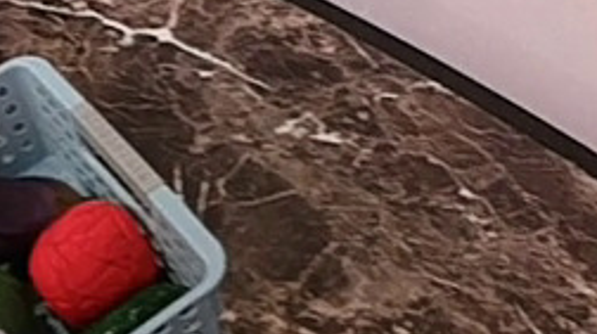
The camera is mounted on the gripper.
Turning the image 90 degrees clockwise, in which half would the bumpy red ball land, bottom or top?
top

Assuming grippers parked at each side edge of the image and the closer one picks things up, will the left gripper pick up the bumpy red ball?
yes

